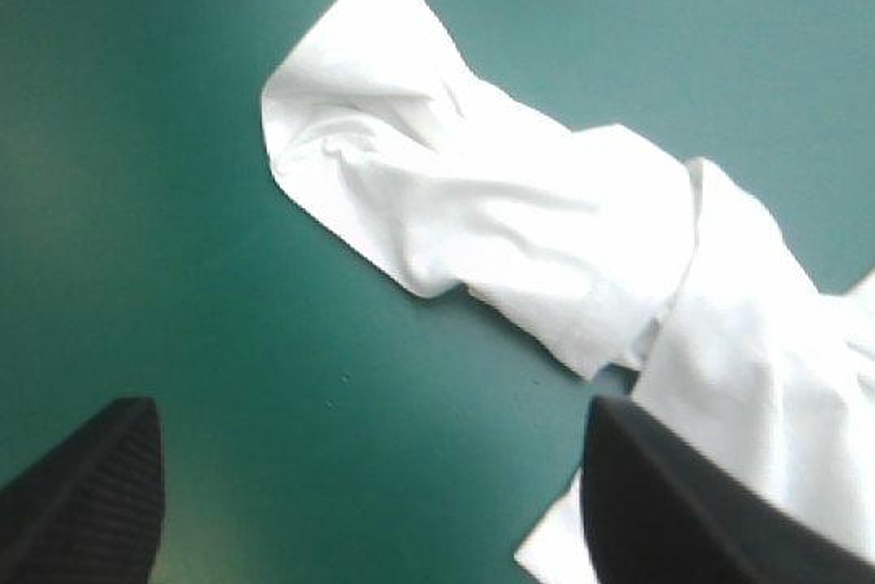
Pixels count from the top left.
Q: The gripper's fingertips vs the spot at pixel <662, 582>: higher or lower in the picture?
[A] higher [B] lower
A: A
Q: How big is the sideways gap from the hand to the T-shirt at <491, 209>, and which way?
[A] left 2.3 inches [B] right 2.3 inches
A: B
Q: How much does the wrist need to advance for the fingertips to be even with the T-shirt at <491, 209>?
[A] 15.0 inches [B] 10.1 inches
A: B
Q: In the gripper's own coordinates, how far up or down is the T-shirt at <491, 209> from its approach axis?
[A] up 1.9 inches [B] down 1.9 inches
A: B
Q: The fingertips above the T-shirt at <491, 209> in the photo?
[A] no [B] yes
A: A
